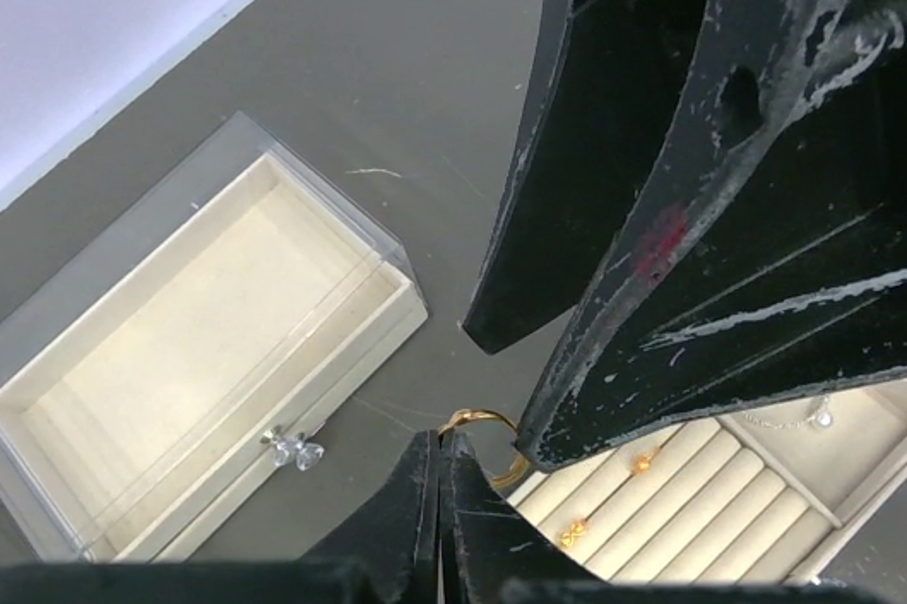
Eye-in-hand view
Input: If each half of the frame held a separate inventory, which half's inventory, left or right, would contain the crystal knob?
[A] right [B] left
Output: B
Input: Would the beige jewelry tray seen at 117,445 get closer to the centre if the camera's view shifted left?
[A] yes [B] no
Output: A
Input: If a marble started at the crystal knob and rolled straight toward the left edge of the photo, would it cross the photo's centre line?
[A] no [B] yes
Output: A
